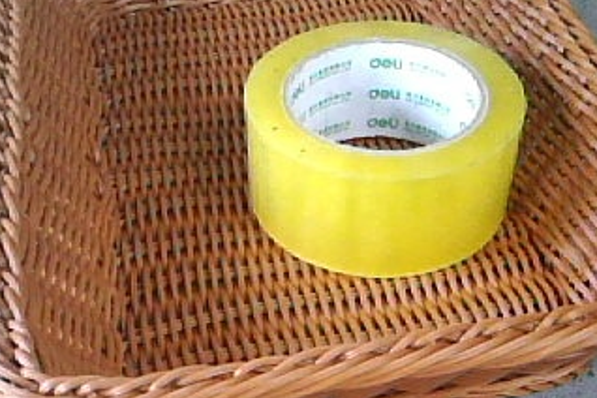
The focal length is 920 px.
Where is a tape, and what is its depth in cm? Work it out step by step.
Location: (374, 213)
Edge pixels: (248, 148), (517, 148)
Apparent size = 517 - 248 = 269 px
Real size ~ 10.2 cm
Depth = focal length * real size / apparent size = 920 * 10.2 / 269 = 34.9 cm
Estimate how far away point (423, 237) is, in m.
0.34
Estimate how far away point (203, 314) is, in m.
0.35
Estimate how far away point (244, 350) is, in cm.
33.7
